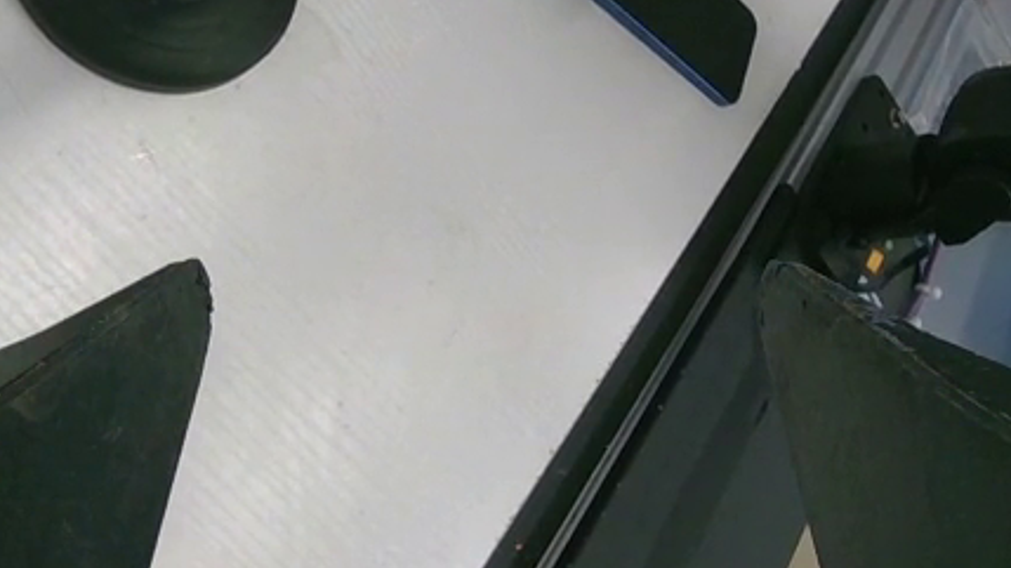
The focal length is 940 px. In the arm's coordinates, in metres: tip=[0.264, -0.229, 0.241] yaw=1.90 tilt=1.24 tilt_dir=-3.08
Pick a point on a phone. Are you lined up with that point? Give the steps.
Phone: at (672, 3)
Where the gripper would land if it went straight down: (62, 370)
Error right in the image ≈ 0.305 m
Error up in the image ≈ 0.220 m
Image right, in the arm's axes = (cos(yaw), sin(yaw)) = (cos(1.90), sin(1.90)) = (-0.323, 0.946)
Image up, in the arm's axes = (-sin(yaw), cos(yaw)) = (-0.946, -0.323)
Move = error right × image right + error up × image up = 0.305 × (-0.323, 0.946) + 0.220 × (-0.946, -0.323) = (-0.307, 0.217) m
New position = tip + move = (0.264, -0.229) + (-0.307, 0.217) = (-0.043, -0.012) m
Length of the move = √((-0.307)² + 0.217²) = 0.376 m
Lined up (within 0.02 m)? 0.376 ≥ 0.02, so no
